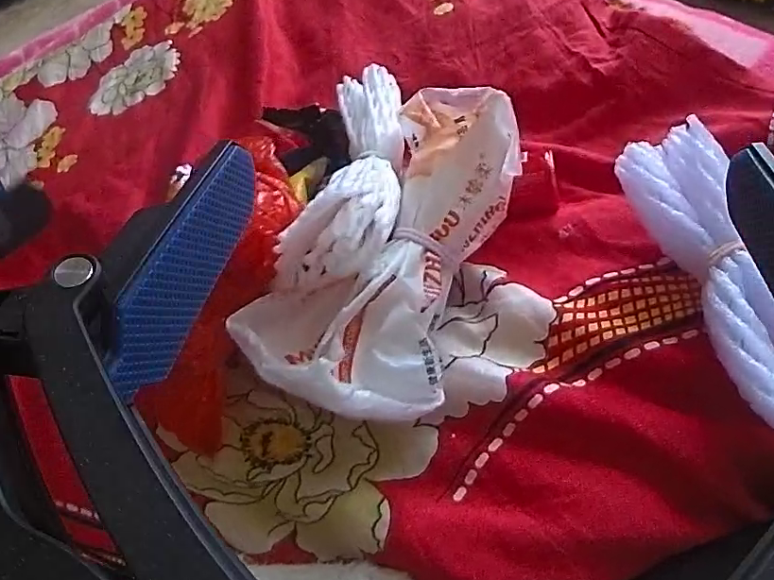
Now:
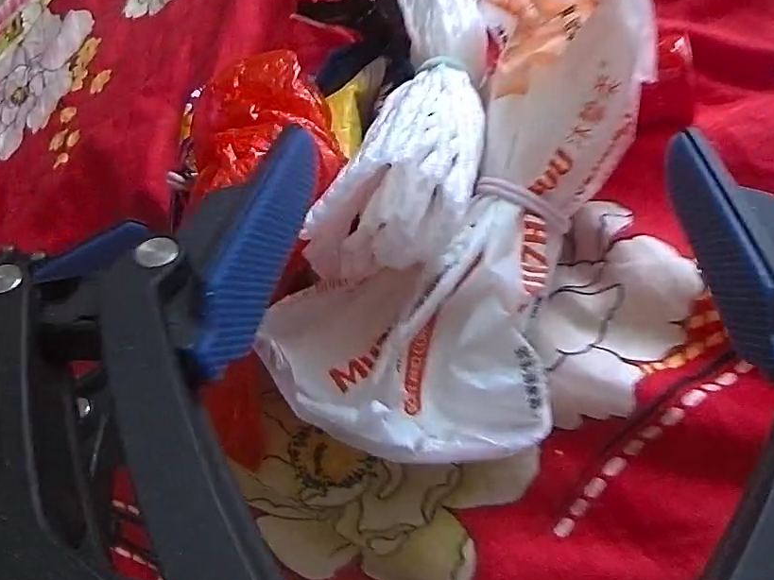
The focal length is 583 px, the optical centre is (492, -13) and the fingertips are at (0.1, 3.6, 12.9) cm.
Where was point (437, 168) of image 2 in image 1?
[370, 206]
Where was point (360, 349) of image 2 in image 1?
[307, 343]
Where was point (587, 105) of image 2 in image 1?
[470, 182]
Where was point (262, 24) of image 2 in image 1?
[221, 131]
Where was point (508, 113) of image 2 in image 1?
[417, 188]
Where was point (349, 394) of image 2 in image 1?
[300, 365]
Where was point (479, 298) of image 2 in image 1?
[394, 301]
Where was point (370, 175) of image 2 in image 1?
[326, 210]
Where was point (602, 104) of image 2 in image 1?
[480, 181]
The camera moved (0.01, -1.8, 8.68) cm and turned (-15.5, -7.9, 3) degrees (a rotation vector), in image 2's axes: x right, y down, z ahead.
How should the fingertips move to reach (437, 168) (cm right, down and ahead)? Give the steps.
Same point in image 1: (370, 206)
Lens distortion: too large to triangulate
Depth by eye ≈ 13.3 cm
Right of the camera ≈ -1.3 cm
Down from the camera ≈ 4.3 cm
From the fingertips = (right, down, depth) − fingertips = (-1.3, 4.3, 13.3) − (0.1, 3.6, 12.9) = (-1.4, 0.7, 0.4) cm
Is that point where the fingertips would close? yes
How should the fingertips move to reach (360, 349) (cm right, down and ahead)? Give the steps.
Same point in image 1: (307, 343)
Lens distortion: too large to triangulate
Depth by eye ≈ 13.5 cm
Right of the camera ≈ -3.7 cm
Down from the camera ≈ 10.0 cm
From the fingertips = (right, down, depth) − fingertips = (-3.7, 10.0, 13.5) − (0.1, 3.6, 12.9) = (-3.8, 6.4, 0.6) cm
Is that point where the fingertips would close? no
